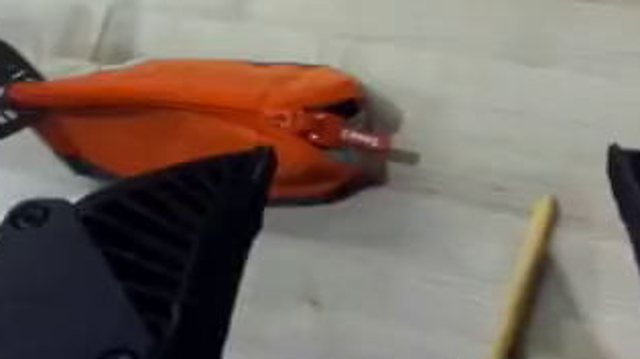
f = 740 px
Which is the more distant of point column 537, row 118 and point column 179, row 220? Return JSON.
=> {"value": "point column 537, row 118"}
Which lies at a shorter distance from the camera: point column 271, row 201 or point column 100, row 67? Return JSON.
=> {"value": "point column 271, row 201"}
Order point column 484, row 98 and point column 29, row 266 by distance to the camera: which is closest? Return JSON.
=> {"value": "point column 29, row 266"}
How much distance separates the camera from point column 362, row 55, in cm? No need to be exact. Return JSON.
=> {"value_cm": 48}
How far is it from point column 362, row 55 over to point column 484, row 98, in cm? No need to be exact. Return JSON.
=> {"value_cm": 9}
